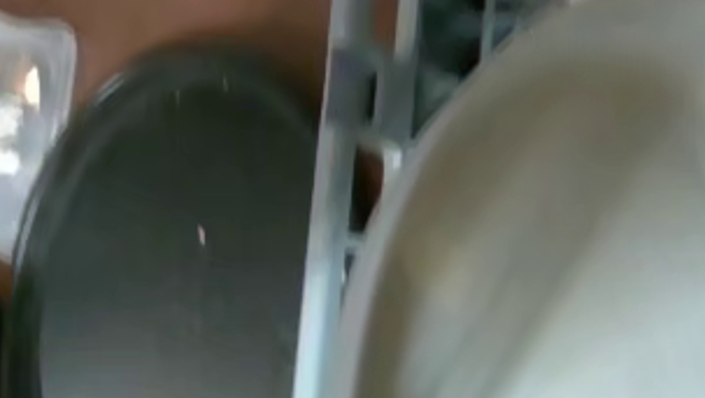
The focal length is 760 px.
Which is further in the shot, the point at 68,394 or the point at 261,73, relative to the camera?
the point at 68,394

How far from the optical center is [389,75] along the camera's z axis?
0.29 meters

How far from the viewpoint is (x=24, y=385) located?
556 millimetres

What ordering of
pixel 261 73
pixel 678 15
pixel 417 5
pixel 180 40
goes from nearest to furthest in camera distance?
pixel 678 15, pixel 417 5, pixel 261 73, pixel 180 40

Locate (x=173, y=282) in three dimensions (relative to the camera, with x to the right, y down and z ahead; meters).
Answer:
(-0.113, 0.053, 0.467)

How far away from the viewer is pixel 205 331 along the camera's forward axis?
441mm

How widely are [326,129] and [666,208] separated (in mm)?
112

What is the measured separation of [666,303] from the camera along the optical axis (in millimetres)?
218

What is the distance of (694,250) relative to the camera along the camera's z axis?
0.22 metres

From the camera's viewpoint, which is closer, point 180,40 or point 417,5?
point 417,5

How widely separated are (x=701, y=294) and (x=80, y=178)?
0.45 meters

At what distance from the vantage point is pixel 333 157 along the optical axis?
26.4cm

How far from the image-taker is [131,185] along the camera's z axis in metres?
0.51

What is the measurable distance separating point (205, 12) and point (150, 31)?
0.202 ft

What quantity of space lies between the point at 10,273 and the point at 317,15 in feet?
1.20

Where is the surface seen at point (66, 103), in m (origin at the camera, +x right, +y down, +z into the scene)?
(-0.223, -0.074, 0.577)

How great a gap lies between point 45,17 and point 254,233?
1.118 ft

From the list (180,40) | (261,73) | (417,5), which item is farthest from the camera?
(180,40)

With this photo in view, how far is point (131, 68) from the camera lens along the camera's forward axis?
0.50m

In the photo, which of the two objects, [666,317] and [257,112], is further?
[257,112]

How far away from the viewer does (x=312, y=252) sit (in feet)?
0.86

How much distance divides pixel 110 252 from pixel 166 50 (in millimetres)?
145

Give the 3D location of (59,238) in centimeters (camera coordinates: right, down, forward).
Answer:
(-22.5, 3.1, 56.4)
